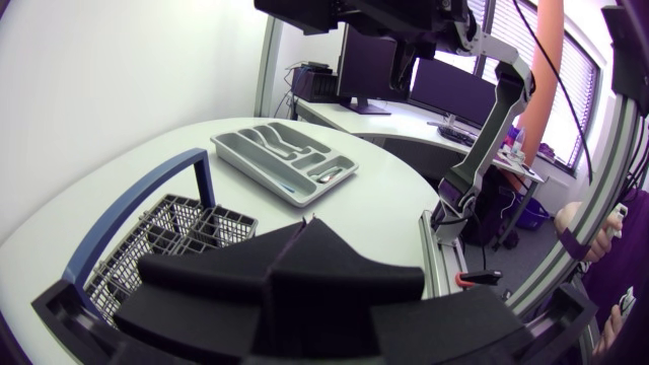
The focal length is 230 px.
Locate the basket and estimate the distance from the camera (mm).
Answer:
(167, 232), 227 mm

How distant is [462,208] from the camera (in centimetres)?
38.6

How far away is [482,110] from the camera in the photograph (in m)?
1.515

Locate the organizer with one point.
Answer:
(266, 159)

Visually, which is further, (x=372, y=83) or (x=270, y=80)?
(x=372, y=83)

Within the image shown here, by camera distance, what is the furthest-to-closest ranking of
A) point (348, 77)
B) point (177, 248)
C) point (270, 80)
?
point (348, 77) → point (270, 80) → point (177, 248)

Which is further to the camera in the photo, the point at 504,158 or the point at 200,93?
the point at 504,158

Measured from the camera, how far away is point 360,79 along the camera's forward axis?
1.320m

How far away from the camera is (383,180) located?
0.688 m

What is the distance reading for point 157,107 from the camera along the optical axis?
2.202 ft

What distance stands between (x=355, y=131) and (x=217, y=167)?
0.704m

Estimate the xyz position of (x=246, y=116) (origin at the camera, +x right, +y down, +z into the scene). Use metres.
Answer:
(-0.423, -0.307, 1.362)

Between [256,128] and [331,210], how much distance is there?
1.333 feet

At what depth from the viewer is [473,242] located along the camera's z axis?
5.098 ft

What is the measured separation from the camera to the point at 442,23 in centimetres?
12.0

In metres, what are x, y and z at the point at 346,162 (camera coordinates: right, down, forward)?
(0.096, -0.009, 0.700)

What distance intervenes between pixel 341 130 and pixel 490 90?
1.453 metres

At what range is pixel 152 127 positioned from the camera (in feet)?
2.207

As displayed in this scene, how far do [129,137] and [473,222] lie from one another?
89.62 inches
